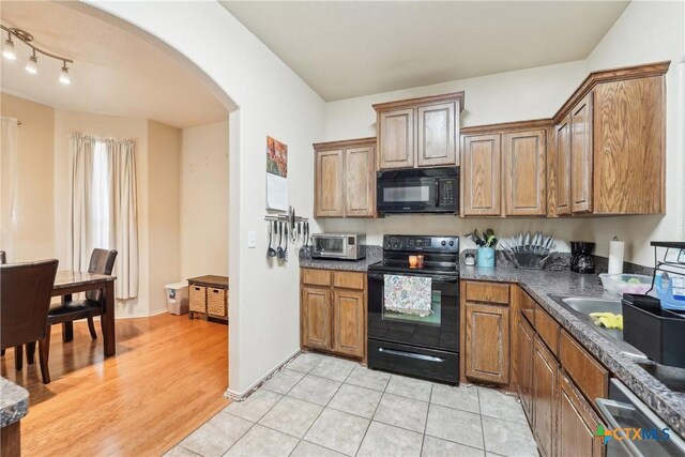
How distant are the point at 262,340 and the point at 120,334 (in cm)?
221

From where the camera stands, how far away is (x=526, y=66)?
8.66ft

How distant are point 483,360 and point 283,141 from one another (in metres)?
2.47

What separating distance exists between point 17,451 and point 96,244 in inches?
163

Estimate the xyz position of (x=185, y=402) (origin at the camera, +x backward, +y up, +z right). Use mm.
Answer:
(-2023, -1263, -1135)

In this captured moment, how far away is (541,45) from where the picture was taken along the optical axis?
2.32 metres

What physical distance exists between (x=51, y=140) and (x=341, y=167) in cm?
380

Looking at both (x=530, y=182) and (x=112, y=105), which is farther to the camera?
(x=112, y=105)

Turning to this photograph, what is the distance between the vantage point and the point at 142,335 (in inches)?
129

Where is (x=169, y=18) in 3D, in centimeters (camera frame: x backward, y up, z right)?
(-159, 119, -98)

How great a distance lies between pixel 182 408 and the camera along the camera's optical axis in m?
1.96

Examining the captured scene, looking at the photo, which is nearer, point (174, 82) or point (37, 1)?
point (37, 1)

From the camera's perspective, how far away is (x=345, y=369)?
98.7 inches

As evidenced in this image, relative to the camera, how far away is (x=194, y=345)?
118 inches

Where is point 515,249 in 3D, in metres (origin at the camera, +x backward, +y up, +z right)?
(-2.54, -0.19, 1.57)

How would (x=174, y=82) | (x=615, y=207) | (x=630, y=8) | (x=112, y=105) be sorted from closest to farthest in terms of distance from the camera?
(x=615, y=207) < (x=630, y=8) < (x=174, y=82) < (x=112, y=105)

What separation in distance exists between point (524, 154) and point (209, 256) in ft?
13.7

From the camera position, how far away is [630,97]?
1538mm

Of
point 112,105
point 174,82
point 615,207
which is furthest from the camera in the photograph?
point 112,105

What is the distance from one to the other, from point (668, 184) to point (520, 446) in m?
1.65

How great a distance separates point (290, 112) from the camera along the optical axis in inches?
105

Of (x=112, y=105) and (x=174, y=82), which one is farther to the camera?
(x=112, y=105)

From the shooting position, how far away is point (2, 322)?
6.29 feet
